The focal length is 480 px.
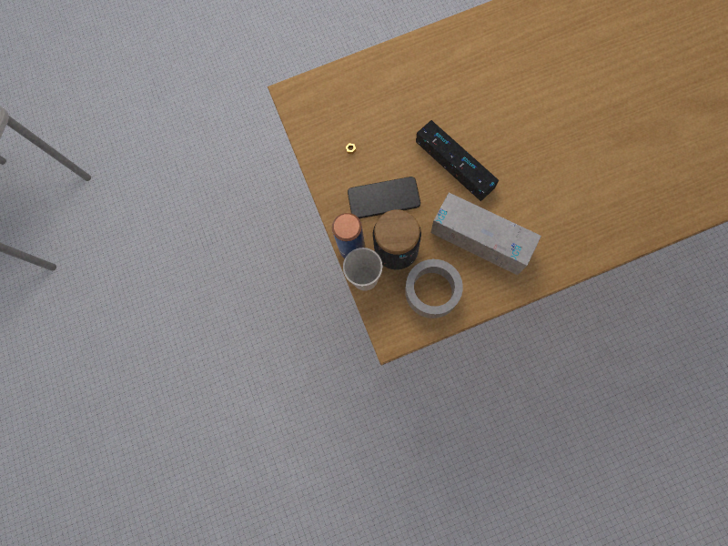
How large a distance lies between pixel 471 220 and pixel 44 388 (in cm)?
167.0

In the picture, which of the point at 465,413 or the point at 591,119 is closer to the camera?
the point at 591,119

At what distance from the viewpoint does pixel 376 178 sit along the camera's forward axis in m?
1.014

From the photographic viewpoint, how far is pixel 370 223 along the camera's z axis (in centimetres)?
99.0

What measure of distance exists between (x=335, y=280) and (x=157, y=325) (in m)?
0.671

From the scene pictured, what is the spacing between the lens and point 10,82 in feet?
6.819

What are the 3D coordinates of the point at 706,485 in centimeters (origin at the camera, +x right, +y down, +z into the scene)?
(109.4, 67.9, 154.6)

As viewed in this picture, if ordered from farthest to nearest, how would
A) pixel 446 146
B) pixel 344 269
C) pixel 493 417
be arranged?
pixel 493 417, pixel 446 146, pixel 344 269

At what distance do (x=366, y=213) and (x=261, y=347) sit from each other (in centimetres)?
92.0

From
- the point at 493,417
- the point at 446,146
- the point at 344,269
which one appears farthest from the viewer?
the point at 493,417

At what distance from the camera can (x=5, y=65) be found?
82.71 inches

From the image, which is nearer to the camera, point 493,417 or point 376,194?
point 376,194

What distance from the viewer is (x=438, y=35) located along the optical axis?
3.588ft

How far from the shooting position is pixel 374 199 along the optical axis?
3.261ft

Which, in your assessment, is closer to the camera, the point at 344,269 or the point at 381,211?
the point at 344,269

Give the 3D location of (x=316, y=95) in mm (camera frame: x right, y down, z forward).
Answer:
(-106, -394, 1072)

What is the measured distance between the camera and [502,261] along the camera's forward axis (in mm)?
920

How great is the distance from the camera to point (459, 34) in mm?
1091

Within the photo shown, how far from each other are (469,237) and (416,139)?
10.25 inches

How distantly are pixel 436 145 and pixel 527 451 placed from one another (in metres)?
1.122

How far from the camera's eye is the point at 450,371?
1677mm

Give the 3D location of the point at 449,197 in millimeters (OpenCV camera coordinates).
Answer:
(161, -142, 918)

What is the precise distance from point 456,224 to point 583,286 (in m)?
1.033
